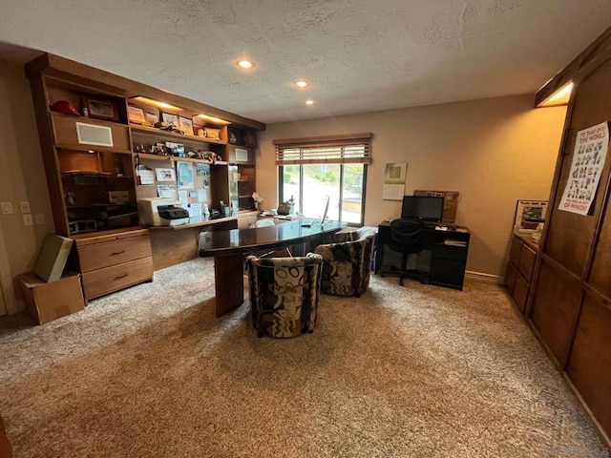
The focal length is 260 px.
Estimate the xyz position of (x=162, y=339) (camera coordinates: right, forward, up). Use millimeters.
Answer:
(-1253, 2246, -968)

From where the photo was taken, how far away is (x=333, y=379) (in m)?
1.81

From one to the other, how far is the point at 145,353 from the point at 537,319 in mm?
3447

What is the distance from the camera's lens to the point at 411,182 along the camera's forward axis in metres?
3.92

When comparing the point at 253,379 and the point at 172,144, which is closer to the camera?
the point at 253,379

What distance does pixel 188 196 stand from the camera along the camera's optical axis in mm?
4242

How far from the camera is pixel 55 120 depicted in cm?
254

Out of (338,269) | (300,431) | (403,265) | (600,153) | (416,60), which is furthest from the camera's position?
(403,265)

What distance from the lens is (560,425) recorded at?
1500mm

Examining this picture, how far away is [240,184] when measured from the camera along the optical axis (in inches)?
201

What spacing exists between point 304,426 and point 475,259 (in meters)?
3.36

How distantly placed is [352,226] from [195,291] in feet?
8.73

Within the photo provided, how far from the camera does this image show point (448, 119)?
11.7ft

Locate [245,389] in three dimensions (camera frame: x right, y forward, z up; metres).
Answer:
(-0.40, 1.72, -1.08)

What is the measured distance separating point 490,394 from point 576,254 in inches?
46.4

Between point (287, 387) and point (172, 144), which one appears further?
point (172, 144)

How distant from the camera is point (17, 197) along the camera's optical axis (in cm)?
261

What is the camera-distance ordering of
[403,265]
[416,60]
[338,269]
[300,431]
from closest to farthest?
[300,431]
[416,60]
[338,269]
[403,265]

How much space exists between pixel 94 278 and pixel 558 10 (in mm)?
4557

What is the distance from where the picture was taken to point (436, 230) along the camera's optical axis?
3.36 metres

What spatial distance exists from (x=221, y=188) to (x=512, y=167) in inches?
174

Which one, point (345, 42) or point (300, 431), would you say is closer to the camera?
point (300, 431)

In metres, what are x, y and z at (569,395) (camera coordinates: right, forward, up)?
(1.76, 1.71, -1.11)
